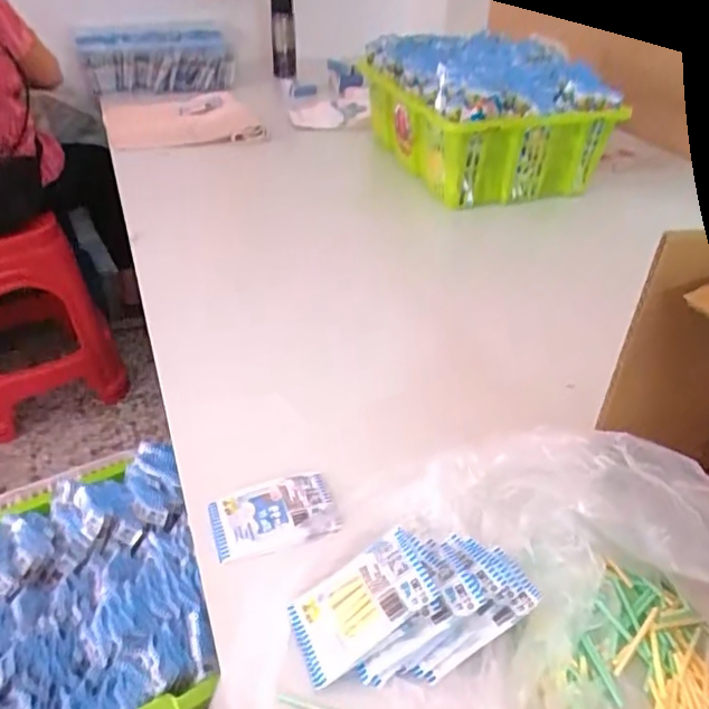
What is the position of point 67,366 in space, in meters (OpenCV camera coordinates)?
(-0.672, 0.028, 1.477)

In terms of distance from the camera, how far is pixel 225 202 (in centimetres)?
133.9

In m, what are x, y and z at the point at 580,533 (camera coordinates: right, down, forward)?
(0.166, 0.132, 0.462)

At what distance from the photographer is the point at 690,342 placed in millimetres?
493

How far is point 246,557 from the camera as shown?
52.8cm

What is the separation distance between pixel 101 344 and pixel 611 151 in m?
1.179

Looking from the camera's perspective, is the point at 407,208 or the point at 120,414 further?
the point at 120,414

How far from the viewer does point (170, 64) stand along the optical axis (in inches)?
56.48

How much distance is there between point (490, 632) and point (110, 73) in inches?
51.78

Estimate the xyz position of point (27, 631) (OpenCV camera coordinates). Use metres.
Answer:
(-0.352, 0.298, 0.678)

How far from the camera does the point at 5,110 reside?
1.091 metres

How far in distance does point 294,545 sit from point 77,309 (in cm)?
106.6

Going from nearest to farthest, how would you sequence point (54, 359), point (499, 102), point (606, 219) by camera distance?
point (499, 102), point (606, 219), point (54, 359)

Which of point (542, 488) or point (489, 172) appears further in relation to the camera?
point (489, 172)

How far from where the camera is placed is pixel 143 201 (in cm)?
122.7

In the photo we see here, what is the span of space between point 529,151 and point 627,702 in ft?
3.029

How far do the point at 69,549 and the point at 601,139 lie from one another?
3.546 feet

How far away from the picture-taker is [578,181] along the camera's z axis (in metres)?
1.204

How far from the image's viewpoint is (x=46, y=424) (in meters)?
1.497

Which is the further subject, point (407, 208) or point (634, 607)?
point (407, 208)

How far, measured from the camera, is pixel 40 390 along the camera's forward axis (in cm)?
147.3

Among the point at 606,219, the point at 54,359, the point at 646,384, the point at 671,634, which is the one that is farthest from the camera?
the point at 54,359

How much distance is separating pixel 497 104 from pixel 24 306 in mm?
1086
